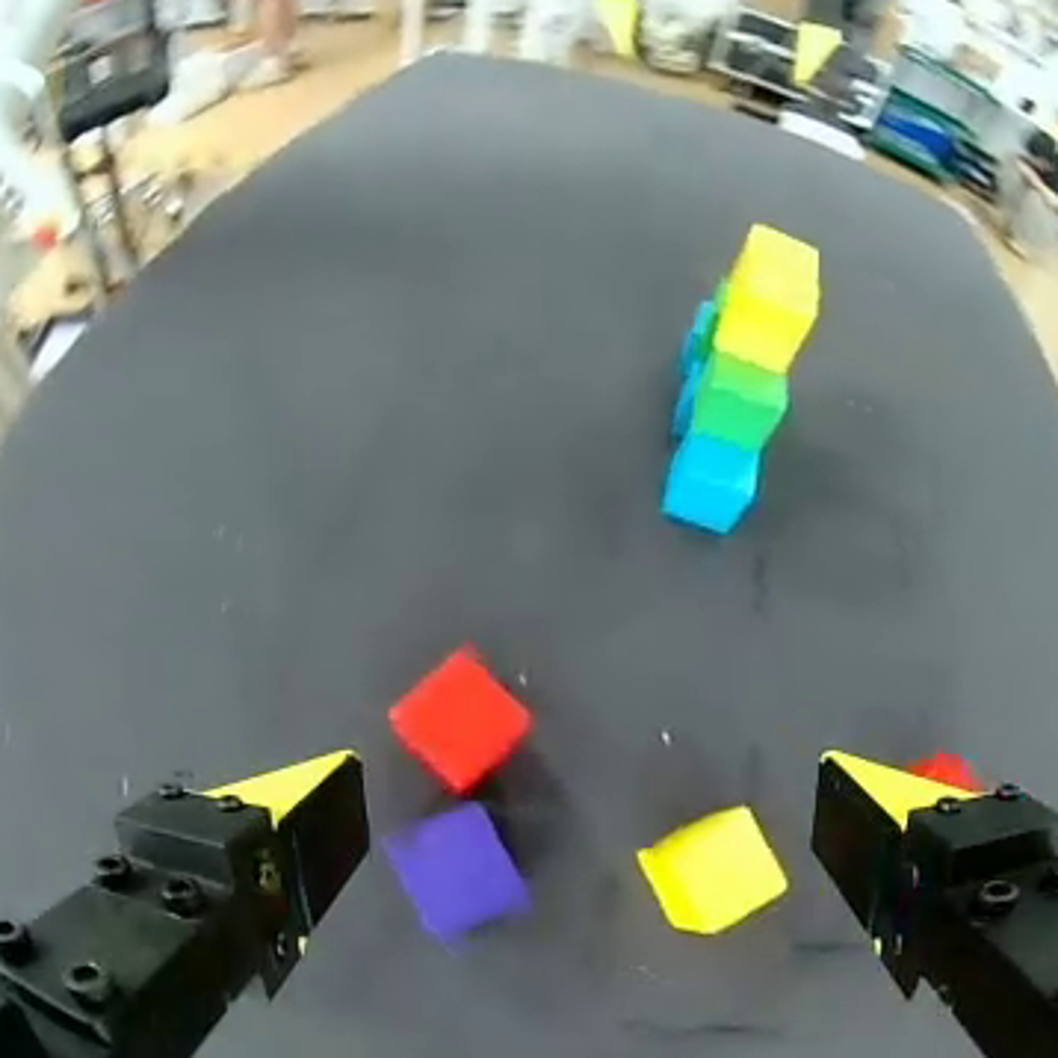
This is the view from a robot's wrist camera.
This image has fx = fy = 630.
Q1. How wide is the red cube at (x=459, y=722), so I know how far to open the claw? (in inches)
A1. About 1.4 in, judging by the image.

Q2. what is distance of the purple cube at (x=453, y=867) to the camera
(in inches)
A2. The depth is 5.8 in.

Q3. Camera-to-yellow cube at (x=713, y=867) range? (in inches)
A3. The depth is 6.4 in.

Q4. Let me check the distance from the purple cube at (x=453, y=867) to the yellow cube at (x=713, y=867). (in inches)
A4. The distance is about 2.9 in.

